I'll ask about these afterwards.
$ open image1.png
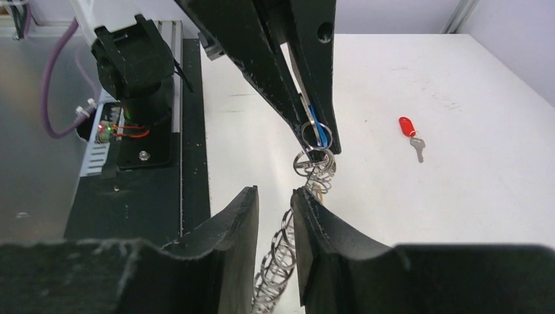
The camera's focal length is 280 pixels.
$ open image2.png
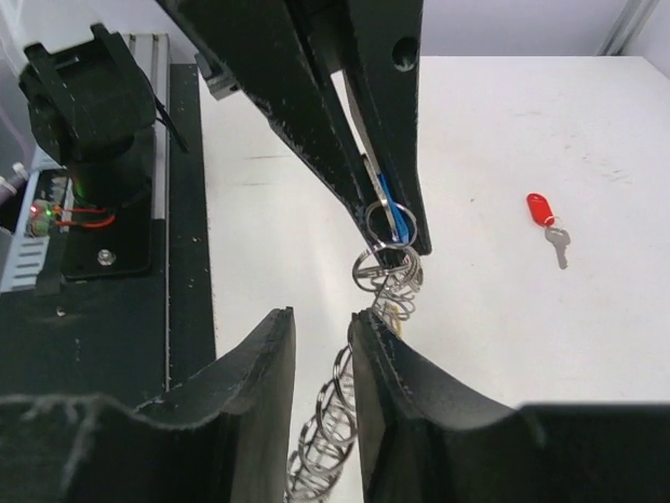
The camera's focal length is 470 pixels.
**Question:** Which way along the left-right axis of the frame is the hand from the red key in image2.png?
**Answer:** Left.

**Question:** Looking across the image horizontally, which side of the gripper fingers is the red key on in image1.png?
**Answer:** Right.

